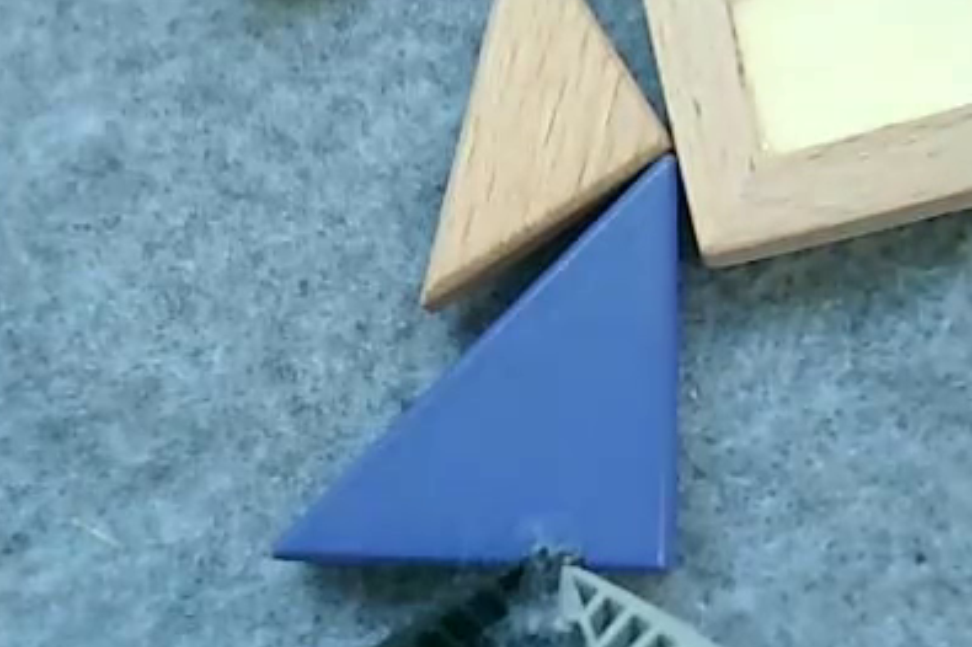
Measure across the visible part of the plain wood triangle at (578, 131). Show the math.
Real size ≈ 2.3 cm
Edges: (467, 105), (663, 152)
Size in pixels = √((663 - 467)² + (152 - 105)²) = 202 px
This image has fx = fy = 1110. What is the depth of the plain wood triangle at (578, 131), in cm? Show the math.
Depth = focal length · real size / size in pixels = 1110 · 2.3 / 202 = 12.6 cm
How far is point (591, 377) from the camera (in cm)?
12.2
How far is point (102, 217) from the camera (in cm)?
14.2
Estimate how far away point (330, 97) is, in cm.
13.8
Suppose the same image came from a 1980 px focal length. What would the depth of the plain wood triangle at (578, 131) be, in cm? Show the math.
Depth = focal length · real size / size in pixels = 1980 · 2.3 / 202 = 22.5 cm
